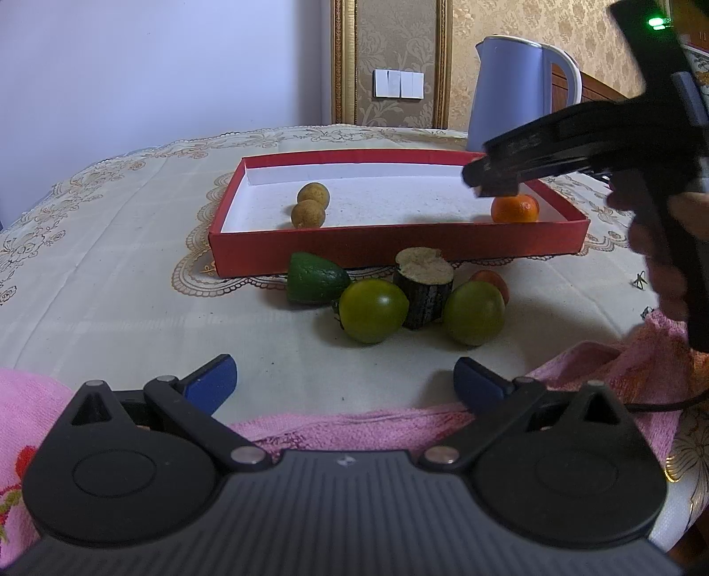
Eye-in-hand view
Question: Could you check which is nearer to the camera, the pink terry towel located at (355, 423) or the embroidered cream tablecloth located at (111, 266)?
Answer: the pink terry towel

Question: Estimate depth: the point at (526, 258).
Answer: 24.0 cm

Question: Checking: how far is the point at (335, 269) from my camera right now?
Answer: 18.5 cm

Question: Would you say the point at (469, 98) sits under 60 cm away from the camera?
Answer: nope

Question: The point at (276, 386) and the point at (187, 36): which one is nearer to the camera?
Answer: the point at (276, 386)

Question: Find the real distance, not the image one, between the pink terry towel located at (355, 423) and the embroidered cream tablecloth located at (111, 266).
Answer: 23.6 cm

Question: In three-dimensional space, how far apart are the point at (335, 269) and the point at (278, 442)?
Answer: 10.4 cm

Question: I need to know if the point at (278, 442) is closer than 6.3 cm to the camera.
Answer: nope

